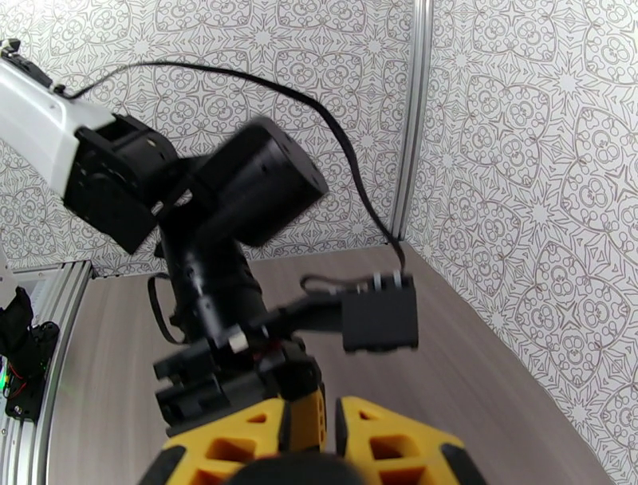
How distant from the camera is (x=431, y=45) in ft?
1.89

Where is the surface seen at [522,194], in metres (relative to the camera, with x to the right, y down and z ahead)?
(0.327, -0.080, 0.446)

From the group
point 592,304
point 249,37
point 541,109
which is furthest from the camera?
point 249,37

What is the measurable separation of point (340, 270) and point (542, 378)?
16.96 inches

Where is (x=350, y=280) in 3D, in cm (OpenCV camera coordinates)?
(6.4, 6.5, 61.3)

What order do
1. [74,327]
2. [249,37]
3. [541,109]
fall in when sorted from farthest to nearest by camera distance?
1. [249,37]
2. [74,327]
3. [541,109]

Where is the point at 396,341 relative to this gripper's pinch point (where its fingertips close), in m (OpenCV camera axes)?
(0.040, 0.002, 0.078)

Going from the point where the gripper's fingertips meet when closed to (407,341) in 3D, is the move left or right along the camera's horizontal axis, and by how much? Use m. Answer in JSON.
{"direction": "right", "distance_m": 0.046}

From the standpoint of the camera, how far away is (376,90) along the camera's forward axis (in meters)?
0.63

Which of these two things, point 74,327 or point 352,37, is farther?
point 352,37

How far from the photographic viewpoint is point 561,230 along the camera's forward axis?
1.244ft

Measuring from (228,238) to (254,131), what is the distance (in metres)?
0.07

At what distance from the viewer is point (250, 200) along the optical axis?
0.18 meters

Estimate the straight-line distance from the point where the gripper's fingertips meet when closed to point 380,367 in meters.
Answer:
0.38

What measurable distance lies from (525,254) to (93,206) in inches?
21.64

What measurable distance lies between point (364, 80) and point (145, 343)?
61.8 cm

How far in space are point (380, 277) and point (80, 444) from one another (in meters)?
0.40

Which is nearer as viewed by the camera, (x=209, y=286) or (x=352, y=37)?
(x=209, y=286)

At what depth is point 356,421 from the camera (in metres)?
0.07

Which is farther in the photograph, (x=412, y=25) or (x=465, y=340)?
(x=412, y=25)

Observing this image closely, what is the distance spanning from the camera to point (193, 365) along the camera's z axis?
0.494ft

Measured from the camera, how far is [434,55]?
580mm

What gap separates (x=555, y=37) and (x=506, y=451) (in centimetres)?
57.6

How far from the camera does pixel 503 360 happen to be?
0.44m

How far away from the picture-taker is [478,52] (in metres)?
0.47

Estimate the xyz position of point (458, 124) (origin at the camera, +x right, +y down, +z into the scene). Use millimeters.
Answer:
(274, -228, 564)

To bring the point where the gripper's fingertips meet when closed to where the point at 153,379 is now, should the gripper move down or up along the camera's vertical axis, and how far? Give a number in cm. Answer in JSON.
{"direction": "down", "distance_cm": 13.2}
